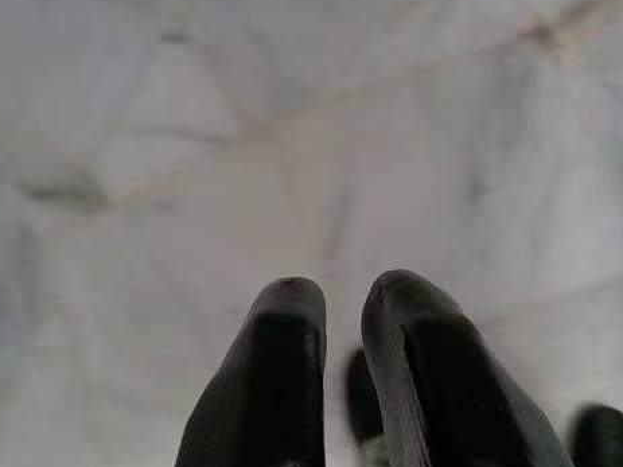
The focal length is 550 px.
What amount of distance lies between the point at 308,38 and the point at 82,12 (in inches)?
13.47

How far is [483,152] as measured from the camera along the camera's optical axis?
28.09 inches

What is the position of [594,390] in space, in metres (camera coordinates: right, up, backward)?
(0.348, -0.194, -0.663)

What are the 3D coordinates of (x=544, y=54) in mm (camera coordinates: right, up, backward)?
(312, 240, -744)

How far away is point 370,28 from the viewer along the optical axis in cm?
78.7

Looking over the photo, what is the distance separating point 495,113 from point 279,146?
0.947 feet

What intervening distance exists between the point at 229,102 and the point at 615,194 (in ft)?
1.725

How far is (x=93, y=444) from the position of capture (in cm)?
70.3

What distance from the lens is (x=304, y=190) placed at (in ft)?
2.374

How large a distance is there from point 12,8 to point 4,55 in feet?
0.242

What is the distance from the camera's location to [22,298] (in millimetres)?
758

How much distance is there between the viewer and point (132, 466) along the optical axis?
27.24 inches

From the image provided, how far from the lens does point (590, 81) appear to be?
738 mm

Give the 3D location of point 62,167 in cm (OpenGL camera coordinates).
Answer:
(-36.2, 9.5, -79.1)

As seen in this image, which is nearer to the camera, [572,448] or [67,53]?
[572,448]

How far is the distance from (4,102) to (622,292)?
897mm

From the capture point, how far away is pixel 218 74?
78.5cm

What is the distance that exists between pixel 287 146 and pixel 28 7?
46.0 centimetres

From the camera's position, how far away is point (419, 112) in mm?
735
